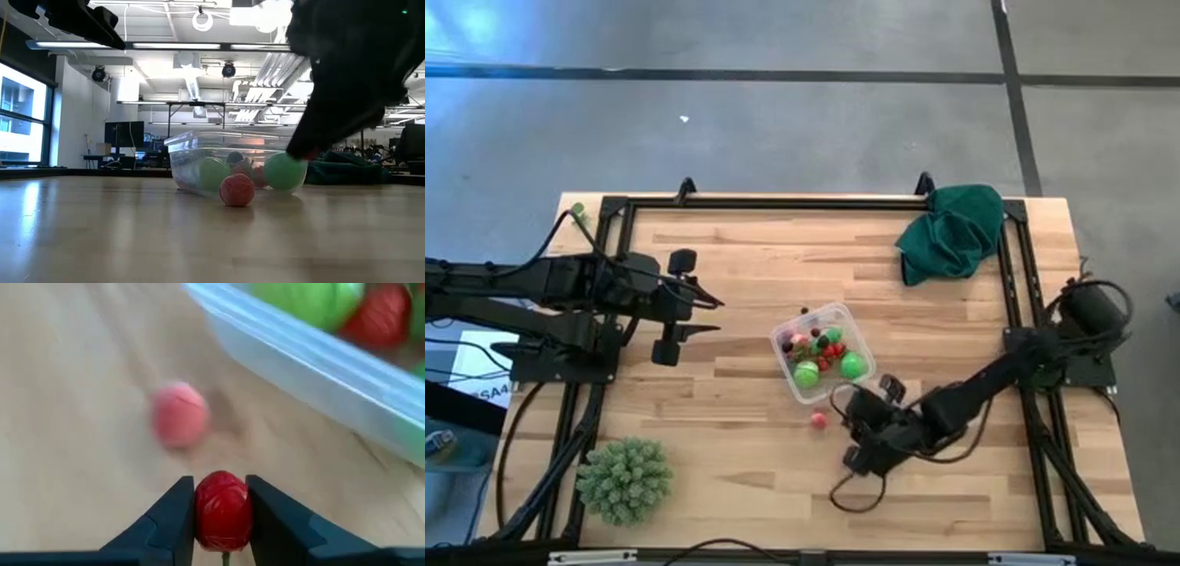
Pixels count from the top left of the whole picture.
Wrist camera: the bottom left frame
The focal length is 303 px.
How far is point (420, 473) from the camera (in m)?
0.142
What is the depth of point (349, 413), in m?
0.142
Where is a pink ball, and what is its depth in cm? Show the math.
Position in the image: (180, 414)
Endpoints: (181, 382), (181, 448)
Apparent size = 448 - 382 = 66 px
Real size ≈ 3.2 cm
Distance = focal length · real size / apparent size = 303 · 3.2 / 66 = 14.7 cm
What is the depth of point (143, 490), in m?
0.154
